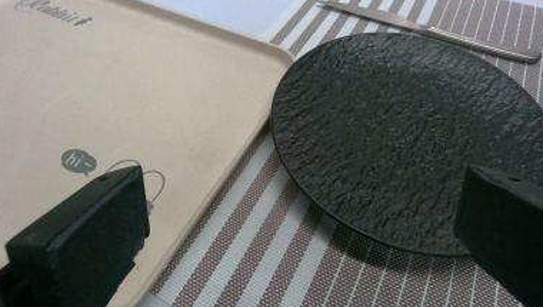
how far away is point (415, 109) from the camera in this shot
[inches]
10.0 in
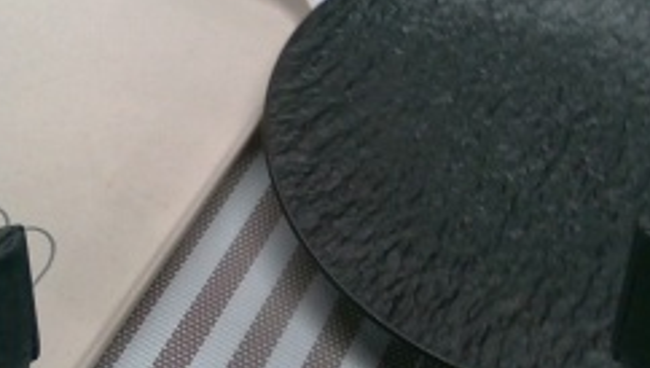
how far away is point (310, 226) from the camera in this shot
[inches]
8.0 in
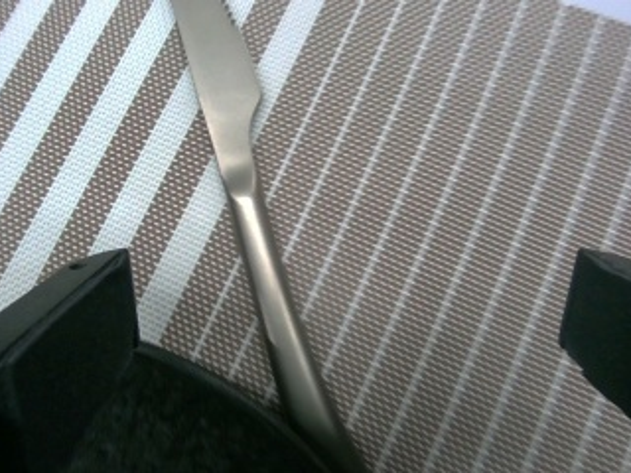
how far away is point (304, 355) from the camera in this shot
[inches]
5.0 in
